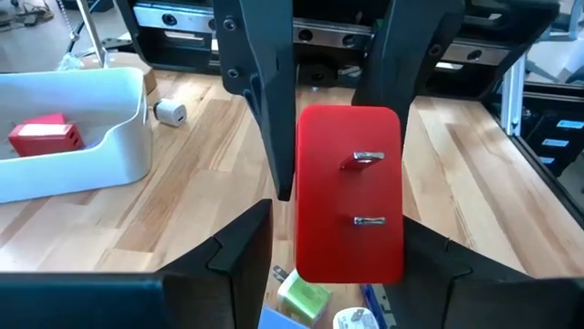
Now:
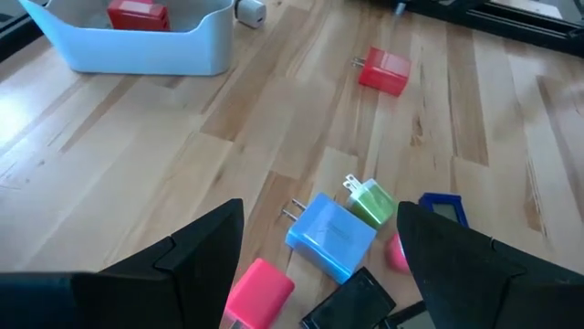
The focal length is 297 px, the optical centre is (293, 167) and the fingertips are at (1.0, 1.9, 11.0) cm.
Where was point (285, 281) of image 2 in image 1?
out of view
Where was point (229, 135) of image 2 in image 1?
[148, 246]
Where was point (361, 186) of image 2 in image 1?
[288, 279]
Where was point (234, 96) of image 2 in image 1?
[155, 201]
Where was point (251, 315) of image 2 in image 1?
out of view
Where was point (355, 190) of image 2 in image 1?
[282, 284]
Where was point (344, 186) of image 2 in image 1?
[276, 279]
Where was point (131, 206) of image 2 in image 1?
out of view
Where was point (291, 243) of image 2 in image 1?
out of view
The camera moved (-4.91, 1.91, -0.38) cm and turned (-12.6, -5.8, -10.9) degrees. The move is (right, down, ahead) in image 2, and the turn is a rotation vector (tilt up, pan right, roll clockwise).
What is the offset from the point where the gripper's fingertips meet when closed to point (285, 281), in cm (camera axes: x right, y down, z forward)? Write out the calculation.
Match in image 1: out of view, so can't triangulate
Estimated depth: about 19.6 cm
Right of the camera = (x - centre x) * depth / focal length = (285 - 293) * 19.6 / 297 = -0.5 cm
Down from the camera = (y - centre y) * depth / focal length = (281 - 167) * 19.6 / 297 = 7.5 cm
Offset = (right, down, depth) - fingertips = (-0.5, 7.5, 19.6) - (1.0, 1.9, 11.0) = (-1.5, 5.6, 8.6) cm
Is that point where the fingertips would close? no
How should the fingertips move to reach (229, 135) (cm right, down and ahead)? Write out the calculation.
Match in image 1: (148, 246)
Lens distortion: small
Without the rotation = (148, 246) rotated by (12.6, 5.8, 10.9) degrees = (181, 153)
Parallax in x = 181 - 229 = -48 px
Pixels from centre = 181 - 293 = -112 px
Depth = (focal length * move right - pixels from centre * move ahead) / parallax = (297 * (-4.91) - (-112) * (-0.38)) / (-48) = (-1458.27 - 42.56) / (-48) = -1500.83 / (-48) = 31.3 cm
Right of the camera = (x - centre x) * depth / focal length = (229 - 293) * 31.3 / 297 = -6.7 cm
Down from the camera = (y - centre y) * depth / focal length = (135 - 167) * 31.3 / 297 = -3.4 cm
Offset = (right, down, depth) - fingertips = (-6.7, -3.4, 31.3) - (1.0, 1.9, 11.0) = (-7.7, -5.3, 20.3) cm
Is that point where the fingertips would close? no
